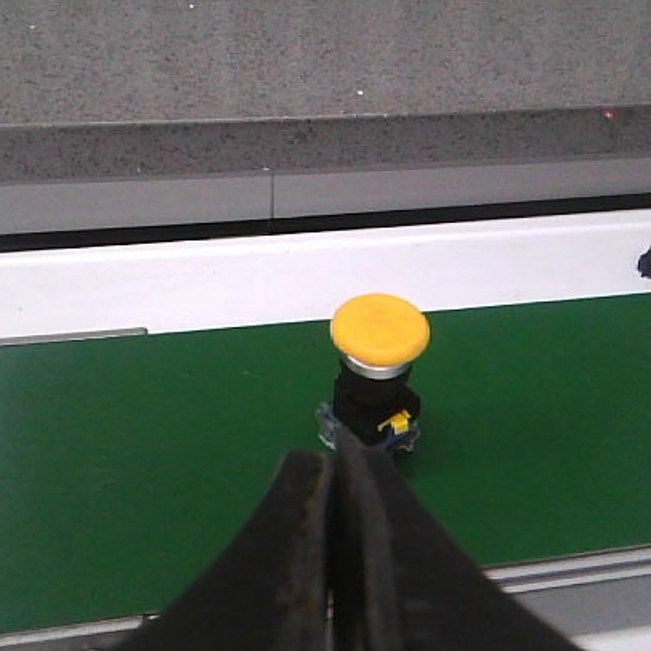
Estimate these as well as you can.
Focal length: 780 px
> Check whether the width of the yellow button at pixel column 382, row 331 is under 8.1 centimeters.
yep
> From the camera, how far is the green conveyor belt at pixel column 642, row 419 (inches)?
14.3 inches
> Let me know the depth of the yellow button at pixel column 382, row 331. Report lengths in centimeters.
28.7 centimeters
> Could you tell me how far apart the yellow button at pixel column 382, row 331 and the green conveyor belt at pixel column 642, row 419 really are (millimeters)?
152 millimeters
